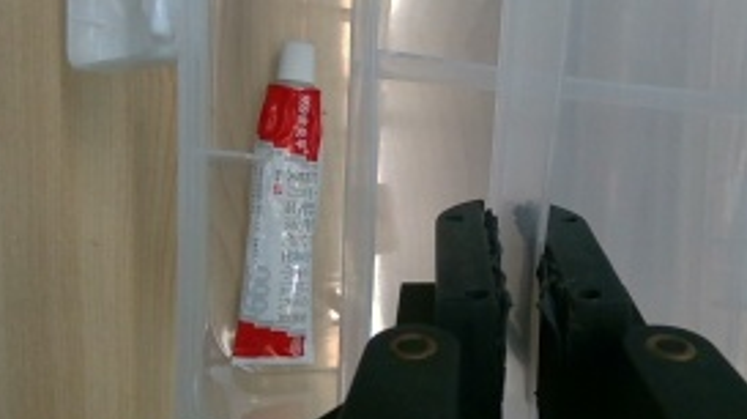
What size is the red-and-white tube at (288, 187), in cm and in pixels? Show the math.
Actual size ~ 13.0 cm
Opposite edges: (270, 361), (304, 45)
Apparent size = sqrt((304 - 270)**2 + (361 - 45)**2) = 318 px
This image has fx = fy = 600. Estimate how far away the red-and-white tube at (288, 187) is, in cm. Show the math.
Depth = focal length * actual size / apparent size = 600 * 13.0 / 318 = 24.5 cm
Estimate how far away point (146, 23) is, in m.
0.146
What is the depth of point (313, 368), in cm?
26.7
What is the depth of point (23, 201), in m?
0.219
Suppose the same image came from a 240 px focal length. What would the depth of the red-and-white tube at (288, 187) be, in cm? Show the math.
Depth = focal length * actual size / apparent size = 240 * 13.0 / 318 = 9.8 cm
